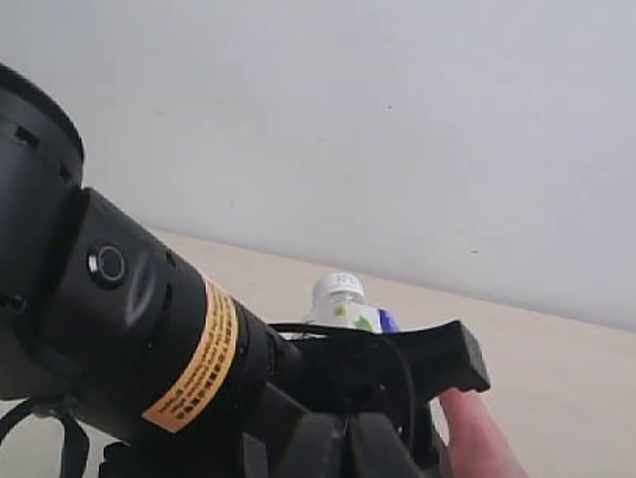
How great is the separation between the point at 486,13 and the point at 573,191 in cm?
16.9

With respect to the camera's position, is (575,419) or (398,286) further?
(398,286)

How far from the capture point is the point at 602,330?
0.690 meters

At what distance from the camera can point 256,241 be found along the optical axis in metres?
0.813

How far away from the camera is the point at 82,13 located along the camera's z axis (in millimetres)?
765

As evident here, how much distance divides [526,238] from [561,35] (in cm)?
18.2

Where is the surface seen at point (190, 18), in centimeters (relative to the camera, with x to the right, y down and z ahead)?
(-11.7, -20.4, 72.6)

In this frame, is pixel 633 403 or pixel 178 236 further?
pixel 178 236

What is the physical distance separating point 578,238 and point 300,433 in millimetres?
625

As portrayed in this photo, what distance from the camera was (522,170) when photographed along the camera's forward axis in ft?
2.219

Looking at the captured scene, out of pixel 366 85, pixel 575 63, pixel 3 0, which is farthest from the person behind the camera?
pixel 3 0

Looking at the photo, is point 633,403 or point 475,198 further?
point 475,198

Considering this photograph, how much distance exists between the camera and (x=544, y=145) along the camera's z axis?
66.0 centimetres

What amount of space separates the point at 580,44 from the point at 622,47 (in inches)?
1.25

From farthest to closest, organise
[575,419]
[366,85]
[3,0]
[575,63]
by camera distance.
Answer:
[3,0] > [366,85] > [575,63] > [575,419]

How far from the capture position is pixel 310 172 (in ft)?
2.473

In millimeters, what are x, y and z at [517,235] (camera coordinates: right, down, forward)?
(183, -4, 706)

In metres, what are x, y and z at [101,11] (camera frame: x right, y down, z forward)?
(-0.207, -0.217, 0.757)

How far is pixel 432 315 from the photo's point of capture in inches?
27.41

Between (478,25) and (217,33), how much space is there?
241 mm

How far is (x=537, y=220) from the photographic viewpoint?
2.270 ft

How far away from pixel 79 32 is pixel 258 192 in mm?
233

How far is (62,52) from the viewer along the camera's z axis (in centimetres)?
79.4
